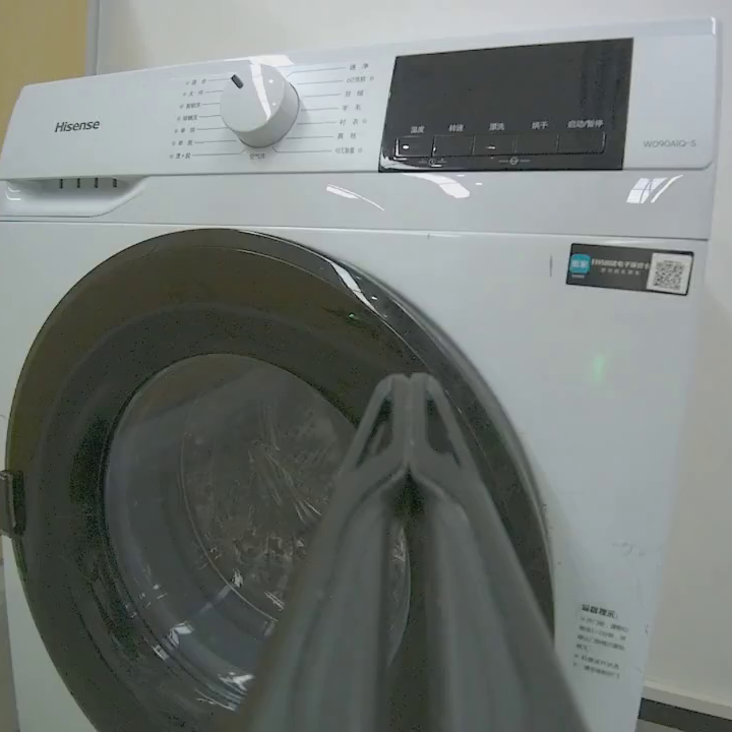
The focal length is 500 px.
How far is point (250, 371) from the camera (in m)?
0.41
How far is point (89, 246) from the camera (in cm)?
43.0
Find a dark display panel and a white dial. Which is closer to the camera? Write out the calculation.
Dark display panel: at (509, 101), depth ≈ 31.0 cm
White dial: at (259, 101), depth ≈ 34.7 cm
Comparison: 31.0 < 34.7
Answer: dark display panel
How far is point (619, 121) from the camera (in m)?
0.29
